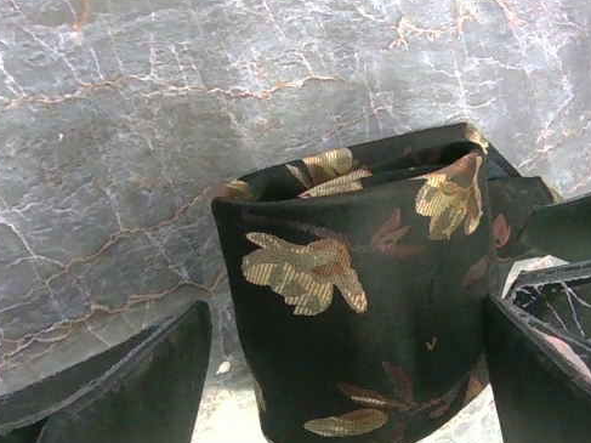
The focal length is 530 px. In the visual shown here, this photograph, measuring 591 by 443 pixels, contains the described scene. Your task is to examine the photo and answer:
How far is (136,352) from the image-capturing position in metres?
0.106

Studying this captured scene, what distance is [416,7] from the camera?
20.0 centimetres

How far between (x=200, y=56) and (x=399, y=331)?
101mm

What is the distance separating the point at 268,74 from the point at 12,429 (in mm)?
130

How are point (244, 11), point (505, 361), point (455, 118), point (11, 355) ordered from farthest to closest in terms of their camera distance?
point (455, 118)
point (244, 11)
point (11, 355)
point (505, 361)

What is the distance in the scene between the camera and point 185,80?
6.34 inches

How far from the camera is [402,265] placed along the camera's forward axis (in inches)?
4.60

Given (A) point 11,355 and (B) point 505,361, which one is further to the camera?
(A) point 11,355

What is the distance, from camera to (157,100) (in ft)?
0.516

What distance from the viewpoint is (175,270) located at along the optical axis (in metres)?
0.160

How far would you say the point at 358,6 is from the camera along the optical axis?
188 mm

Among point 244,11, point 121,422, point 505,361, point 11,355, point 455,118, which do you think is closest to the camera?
point 121,422

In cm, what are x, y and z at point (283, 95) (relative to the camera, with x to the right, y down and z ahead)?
(-0.3, -4.1, 17.5)

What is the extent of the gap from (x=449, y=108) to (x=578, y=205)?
0.066 meters

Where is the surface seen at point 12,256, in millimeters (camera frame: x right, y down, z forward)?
(-72, 9, 142)

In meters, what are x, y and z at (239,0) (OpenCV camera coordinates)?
(-0.017, -0.068, 0.168)

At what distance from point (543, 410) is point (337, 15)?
0.143 meters

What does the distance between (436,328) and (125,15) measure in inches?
4.70

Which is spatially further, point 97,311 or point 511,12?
point 511,12

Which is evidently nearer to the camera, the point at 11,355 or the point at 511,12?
the point at 11,355

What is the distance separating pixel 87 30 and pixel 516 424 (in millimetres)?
147

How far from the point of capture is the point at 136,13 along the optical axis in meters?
0.154

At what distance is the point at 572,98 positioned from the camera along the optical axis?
0.244 metres
